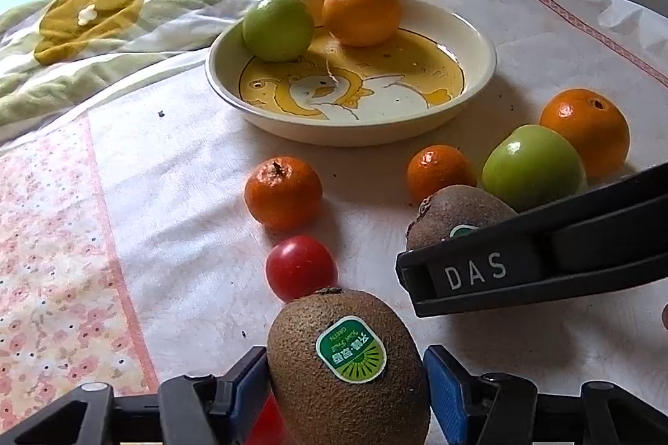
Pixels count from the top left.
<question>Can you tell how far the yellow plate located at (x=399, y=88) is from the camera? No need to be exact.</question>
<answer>32 cm</answer>
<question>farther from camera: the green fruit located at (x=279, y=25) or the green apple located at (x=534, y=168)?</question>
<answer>the green fruit</answer>
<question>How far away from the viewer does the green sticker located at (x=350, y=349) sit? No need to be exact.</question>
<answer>13 cm</answer>
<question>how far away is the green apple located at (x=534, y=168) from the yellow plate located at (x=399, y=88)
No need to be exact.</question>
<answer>14 cm</answer>
